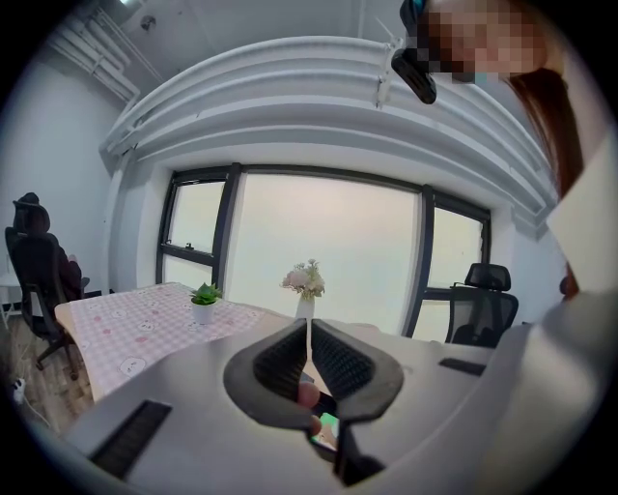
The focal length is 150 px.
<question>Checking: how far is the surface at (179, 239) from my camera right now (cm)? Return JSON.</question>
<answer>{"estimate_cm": 132.6}</answer>
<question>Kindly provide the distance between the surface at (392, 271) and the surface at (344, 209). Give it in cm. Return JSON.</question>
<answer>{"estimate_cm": 63.5}</answer>
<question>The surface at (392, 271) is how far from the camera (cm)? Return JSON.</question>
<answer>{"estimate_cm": 107.7}</answer>
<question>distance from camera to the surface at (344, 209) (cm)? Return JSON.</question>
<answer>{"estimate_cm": 112.2}</answer>
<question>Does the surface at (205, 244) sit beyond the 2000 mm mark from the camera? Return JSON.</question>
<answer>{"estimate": false}</answer>
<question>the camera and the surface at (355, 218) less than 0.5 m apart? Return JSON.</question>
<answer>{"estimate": false}</answer>
